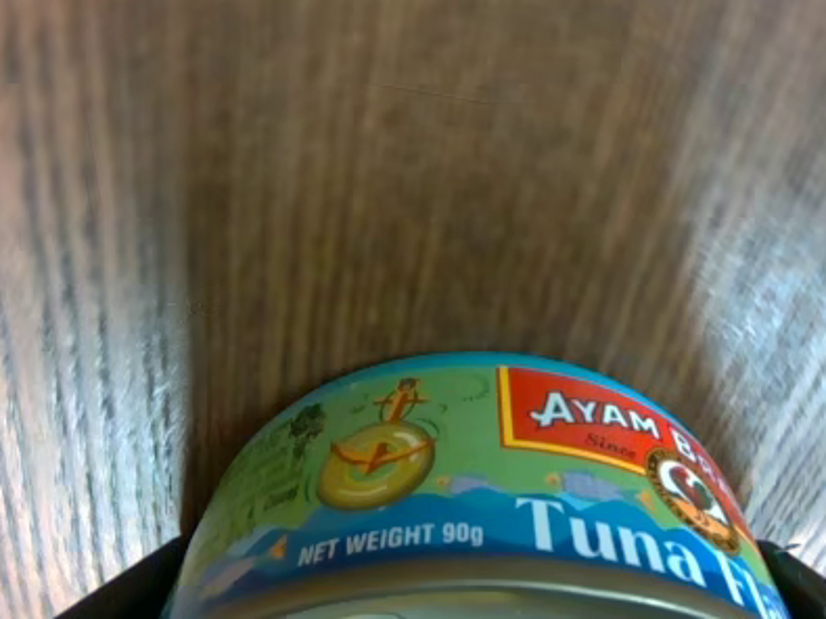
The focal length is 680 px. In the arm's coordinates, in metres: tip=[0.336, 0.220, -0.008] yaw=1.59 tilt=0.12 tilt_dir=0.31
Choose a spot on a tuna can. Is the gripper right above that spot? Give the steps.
Tuna can: pixel (471, 542)
Going straight down, the gripper lands at: (478, 542)
Gap right in the image ≈ -0.001 m
Gap up in the image ≈ 0.031 m
Image right, in the arm's axes = (cos(yaw), sin(yaw)) = (cos(1.59), sin(1.59)) = (-0.019, 1.000)
Image up, in the arm's axes = (-sin(yaw), cos(yaw)) = (-1.000, -0.019)
Move = gap right × image right + gap up × image up = -0.001 × (-0.019, 1.000) + 0.031 × (-1.000, -0.019) = (-0.031, -0.002) m
New position = tip + move = (0.336, 0.220) + (-0.031, -0.002) = (0.305, 0.218) m
Length of the move = √((-0.031)² + (-0.002)²) = 0.031 m
Lined up (within 0.02 m)? 0.031 ≥ 0.02, so no
